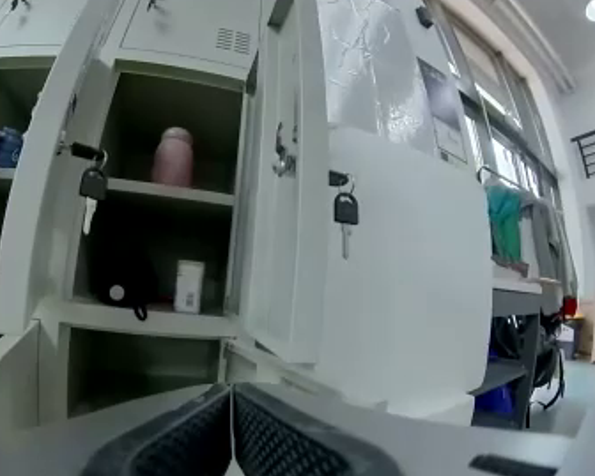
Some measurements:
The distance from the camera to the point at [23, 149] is 10.5 centimeters.
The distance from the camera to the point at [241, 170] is 41.5 centimeters.
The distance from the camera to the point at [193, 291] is 37.1 centimeters.
